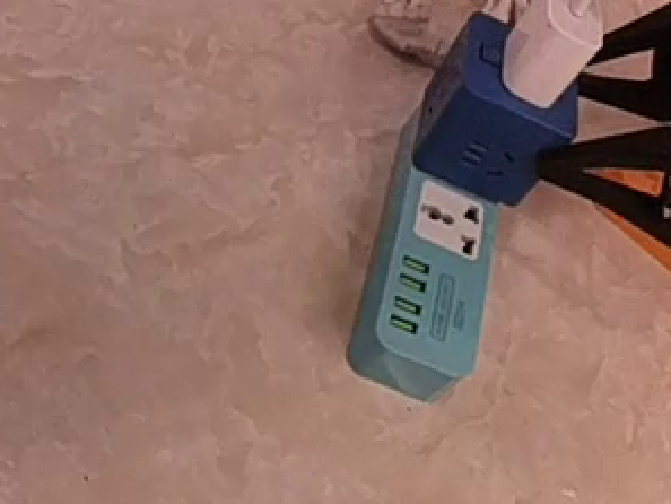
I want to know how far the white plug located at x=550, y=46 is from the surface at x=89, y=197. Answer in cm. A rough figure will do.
Estimated: 21 cm.
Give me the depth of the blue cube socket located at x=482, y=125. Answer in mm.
Close to 351 mm.
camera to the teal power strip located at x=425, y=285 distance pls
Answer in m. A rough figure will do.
Its depth is about 0.35 m.
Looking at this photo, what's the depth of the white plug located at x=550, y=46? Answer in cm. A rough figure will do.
That's 32 cm.
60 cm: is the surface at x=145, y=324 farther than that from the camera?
no
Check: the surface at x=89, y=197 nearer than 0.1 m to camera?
no
